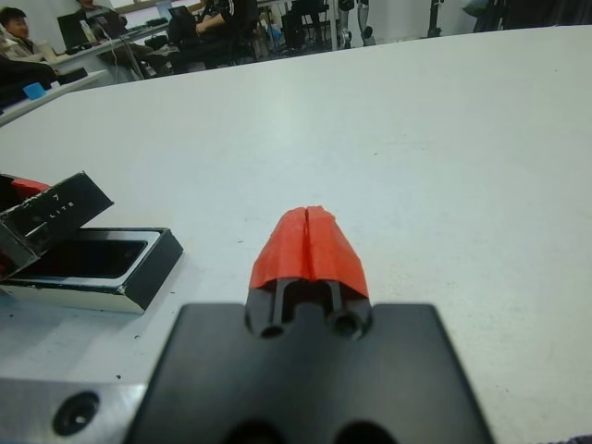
<question>How far is the spot at 193,53 from where the picture was taken (cm)? Answer in JSON.</question>
<answer>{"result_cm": 201.2}</answer>
<question>What depth would a depth sensor at the camera report for the spot at 359,30 (cm)? Answer in JSON.</question>
<answer>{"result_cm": 228.0}</answer>
<question>How far does the spot at 141,236 lie from the point of view of this shot (cm)? Answer in JSON.</question>
<answer>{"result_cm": 16.7}</answer>
<question>Find the real distance, not the image one, between the spot at 193,53 and the spot at 16,82. I need it in cm. Answer in JSON.</question>
<answer>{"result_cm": 151.0}</answer>
